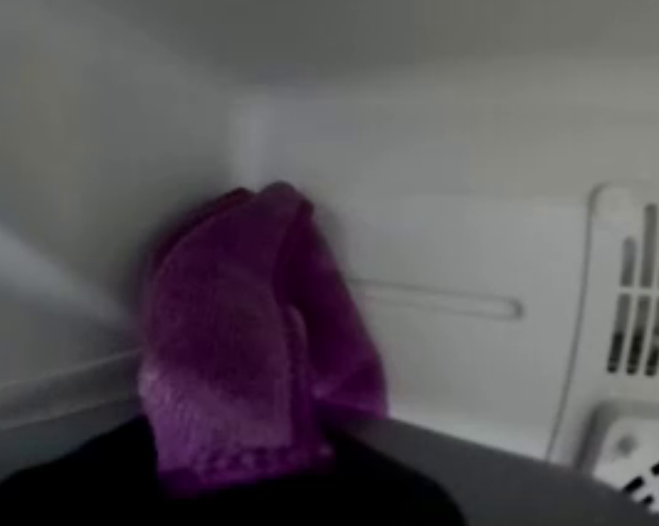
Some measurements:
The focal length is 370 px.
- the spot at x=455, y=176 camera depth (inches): 4.1
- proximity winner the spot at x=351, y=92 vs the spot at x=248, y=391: spot at x=248, y=391
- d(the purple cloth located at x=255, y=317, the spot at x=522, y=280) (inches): 2.7
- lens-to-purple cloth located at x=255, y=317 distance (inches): 3.6
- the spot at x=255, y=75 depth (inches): 4.4
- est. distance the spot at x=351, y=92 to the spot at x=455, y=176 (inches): 1.6
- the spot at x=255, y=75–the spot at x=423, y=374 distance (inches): 4.2
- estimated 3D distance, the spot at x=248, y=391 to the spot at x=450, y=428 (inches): 2.6
